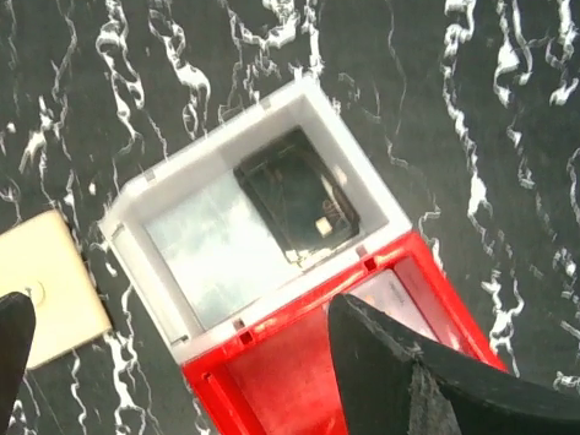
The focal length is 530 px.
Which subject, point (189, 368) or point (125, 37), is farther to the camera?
point (125, 37)

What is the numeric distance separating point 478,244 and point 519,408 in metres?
0.37

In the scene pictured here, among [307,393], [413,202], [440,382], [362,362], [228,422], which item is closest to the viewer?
[440,382]

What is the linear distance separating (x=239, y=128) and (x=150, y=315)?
0.15 metres

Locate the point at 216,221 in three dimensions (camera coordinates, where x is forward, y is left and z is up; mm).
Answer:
(413, 58, -3)

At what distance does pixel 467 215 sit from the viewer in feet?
1.40

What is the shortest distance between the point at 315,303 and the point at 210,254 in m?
0.11

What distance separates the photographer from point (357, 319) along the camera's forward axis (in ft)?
0.41

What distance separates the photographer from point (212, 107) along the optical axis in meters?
0.43

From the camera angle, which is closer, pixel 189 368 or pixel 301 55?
pixel 189 368

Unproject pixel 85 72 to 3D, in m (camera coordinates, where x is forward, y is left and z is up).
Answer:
(0.429, 0.171, 0.122)

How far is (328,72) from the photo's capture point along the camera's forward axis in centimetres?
43.7

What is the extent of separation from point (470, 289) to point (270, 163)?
0.18m

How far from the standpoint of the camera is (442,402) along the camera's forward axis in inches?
3.31

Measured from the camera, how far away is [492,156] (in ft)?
1.42

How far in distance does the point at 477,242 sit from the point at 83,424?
33.2 centimetres

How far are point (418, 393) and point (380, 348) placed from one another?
0.057 ft

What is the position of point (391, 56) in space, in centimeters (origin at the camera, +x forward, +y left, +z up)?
(44.1, -7.7, 12.6)

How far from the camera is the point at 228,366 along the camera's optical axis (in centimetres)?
39.6

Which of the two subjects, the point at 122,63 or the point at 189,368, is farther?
the point at 122,63

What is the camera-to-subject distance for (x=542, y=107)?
0.44m

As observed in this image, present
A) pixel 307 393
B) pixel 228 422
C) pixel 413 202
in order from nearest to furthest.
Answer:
pixel 228 422
pixel 307 393
pixel 413 202

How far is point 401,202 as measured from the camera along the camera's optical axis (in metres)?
0.42
